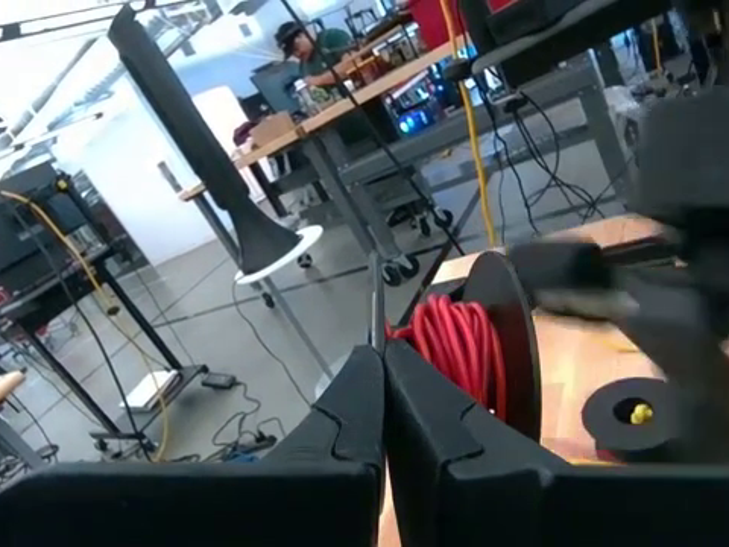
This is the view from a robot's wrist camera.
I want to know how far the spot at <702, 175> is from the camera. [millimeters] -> 140 mm.
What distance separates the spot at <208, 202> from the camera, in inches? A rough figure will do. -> About 125 in.
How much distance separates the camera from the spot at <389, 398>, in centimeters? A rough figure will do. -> 8 cm, roughly.
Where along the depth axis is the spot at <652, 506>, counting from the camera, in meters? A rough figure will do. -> 0.04 m or so.
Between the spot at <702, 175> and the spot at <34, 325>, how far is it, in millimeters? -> roughly 2738 mm
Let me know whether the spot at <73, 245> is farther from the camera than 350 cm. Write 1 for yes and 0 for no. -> 0
